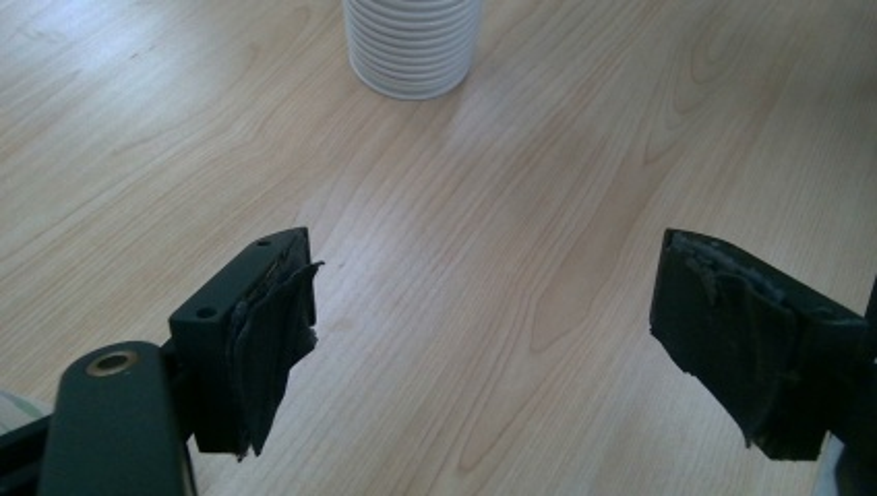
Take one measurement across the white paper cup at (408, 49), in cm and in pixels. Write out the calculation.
Physical size ~ 6.8 cm
Opposite edges: (348, 49), (474, 49)
Size in pixels = 474 - 348 = 126 px
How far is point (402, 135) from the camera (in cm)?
24.2
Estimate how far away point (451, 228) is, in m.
0.222
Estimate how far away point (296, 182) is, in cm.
22.6
